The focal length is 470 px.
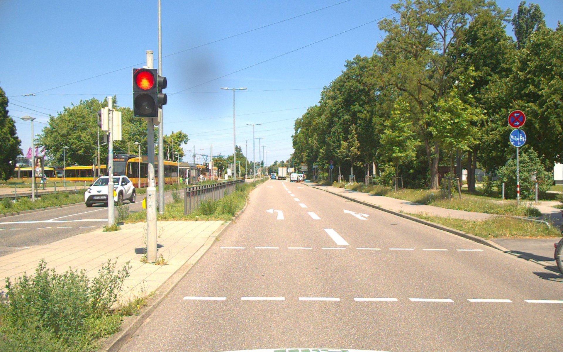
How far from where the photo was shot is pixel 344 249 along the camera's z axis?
9.59m

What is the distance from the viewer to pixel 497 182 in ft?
98.7

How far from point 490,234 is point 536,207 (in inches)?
375

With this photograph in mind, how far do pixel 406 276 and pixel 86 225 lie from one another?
11405 mm

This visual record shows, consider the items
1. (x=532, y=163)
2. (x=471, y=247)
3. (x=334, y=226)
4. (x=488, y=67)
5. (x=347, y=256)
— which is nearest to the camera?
(x=347, y=256)

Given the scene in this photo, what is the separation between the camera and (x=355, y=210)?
66.9 feet

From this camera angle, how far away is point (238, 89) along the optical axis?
41.8 meters

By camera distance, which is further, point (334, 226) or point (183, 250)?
point (334, 226)

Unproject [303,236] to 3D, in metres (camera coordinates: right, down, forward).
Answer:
(0.42, 1.48, 11.59)

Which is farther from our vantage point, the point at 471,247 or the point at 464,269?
the point at 471,247

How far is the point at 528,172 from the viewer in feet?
87.0

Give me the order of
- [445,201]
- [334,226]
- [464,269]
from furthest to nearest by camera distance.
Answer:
[445,201], [334,226], [464,269]

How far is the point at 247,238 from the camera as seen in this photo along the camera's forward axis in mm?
11181

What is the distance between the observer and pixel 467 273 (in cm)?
748

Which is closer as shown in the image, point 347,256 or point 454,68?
point 347,256

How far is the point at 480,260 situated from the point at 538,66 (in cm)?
2553

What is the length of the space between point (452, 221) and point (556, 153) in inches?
748

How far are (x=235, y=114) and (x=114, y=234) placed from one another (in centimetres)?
3098

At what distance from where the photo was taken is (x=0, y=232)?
13.5 m

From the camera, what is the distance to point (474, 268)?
25.5 feet

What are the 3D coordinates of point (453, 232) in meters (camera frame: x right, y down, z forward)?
(4.46, 1.50, 12.60)

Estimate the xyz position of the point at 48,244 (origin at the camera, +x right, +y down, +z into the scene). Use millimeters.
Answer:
(-5376, 1540, 10732)

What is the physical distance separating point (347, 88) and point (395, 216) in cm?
4285
